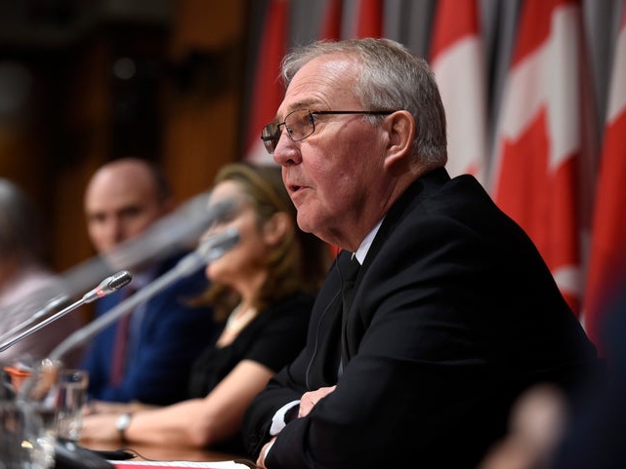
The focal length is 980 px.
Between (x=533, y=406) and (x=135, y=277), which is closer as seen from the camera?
(x=533, y=406)

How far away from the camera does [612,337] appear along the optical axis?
84cm

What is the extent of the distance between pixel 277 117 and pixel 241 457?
0.81m

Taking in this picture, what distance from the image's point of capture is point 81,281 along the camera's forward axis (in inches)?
112

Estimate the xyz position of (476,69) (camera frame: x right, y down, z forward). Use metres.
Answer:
(0.51, -0.52, 3.11)

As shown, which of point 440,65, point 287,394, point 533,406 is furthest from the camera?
point 440,65

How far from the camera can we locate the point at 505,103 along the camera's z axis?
300 cm

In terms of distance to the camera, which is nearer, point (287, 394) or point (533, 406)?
point (533, 406)

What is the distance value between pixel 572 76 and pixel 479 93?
0.36 metres

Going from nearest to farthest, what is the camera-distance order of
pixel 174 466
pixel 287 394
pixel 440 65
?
pixel 174 466
pixel 287 394
pixel 440 65

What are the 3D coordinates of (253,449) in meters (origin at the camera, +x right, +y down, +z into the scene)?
(-0.12, 0.43, 1.97)

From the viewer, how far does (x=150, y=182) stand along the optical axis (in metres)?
3.98

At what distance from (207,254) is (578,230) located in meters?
1.05

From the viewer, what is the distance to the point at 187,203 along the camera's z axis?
5.13 metres

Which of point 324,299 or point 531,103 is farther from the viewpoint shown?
point 531,103

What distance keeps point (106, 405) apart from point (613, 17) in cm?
191

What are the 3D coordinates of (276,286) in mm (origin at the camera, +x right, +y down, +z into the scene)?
(-104, 149, 2821)

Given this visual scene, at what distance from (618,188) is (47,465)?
1.70 metres

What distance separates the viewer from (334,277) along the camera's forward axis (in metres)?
2.07

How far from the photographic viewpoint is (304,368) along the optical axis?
2.04m

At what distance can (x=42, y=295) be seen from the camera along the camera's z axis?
10.9 ft

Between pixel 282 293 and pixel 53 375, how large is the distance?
905 millimetres

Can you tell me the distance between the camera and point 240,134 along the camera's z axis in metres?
5.07
